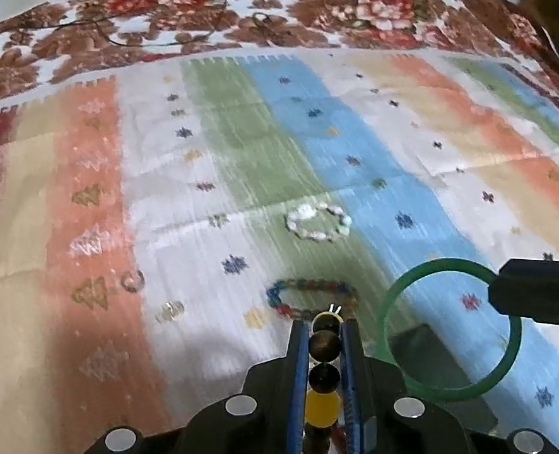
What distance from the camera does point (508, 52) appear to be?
97.7 centimetres

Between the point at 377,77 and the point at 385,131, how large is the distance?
7.98 inches

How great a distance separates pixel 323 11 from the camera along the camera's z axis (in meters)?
0.892

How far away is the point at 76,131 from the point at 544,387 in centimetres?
63.6

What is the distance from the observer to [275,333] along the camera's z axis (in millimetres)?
307

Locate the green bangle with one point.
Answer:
(450, 330)

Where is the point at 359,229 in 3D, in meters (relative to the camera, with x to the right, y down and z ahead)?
(0.084, 0.002, 0.399)

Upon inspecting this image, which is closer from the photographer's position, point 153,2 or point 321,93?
point 321,93

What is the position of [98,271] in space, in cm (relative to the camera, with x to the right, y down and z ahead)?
(-16.9, 4.0, 33.3)

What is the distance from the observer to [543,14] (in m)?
1.050

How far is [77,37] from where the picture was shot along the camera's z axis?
702 mm

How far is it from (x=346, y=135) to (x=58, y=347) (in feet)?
1.427

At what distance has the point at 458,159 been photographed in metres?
0.511

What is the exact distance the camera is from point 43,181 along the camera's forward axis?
41.3cm

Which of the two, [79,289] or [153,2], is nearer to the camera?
[79,289]

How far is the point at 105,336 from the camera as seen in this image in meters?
0.288

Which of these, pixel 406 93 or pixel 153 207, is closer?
pixel 153 207

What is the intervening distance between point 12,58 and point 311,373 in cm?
89.7
